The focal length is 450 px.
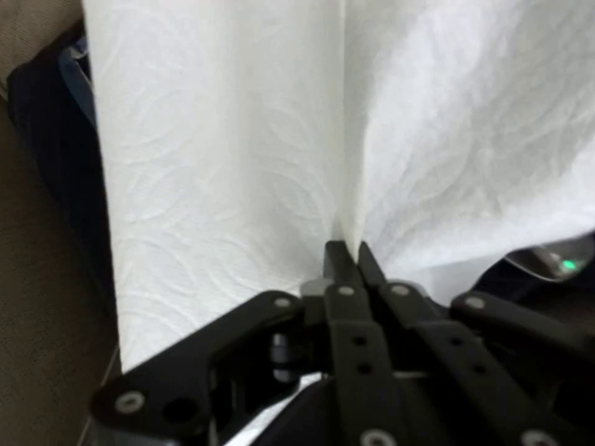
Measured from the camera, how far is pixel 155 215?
0.609ft

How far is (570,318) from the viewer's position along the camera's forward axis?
0.796ft

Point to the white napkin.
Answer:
[209, 155]

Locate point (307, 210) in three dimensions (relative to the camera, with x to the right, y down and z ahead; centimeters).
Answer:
(0.3, -0.5, 17.9)

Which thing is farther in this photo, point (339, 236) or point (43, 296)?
point (43, 296)

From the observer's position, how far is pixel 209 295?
189 millimetres

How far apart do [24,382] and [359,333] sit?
12.21 inches

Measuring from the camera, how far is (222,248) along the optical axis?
18.7 cm

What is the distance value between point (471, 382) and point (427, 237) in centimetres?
9.5

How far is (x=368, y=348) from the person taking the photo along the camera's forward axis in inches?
3.79

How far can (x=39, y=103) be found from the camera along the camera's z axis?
0.357 m

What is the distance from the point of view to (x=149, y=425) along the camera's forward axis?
0.261ft

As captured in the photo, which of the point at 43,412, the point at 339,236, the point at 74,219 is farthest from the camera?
the point at 74,219

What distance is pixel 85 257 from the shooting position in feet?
1.243

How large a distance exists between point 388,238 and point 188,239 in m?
0.081

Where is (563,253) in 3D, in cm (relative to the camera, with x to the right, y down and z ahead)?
(11.8, 1.4, 21.4)

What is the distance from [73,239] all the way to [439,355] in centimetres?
38.6

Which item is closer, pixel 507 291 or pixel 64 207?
pixel 507 291
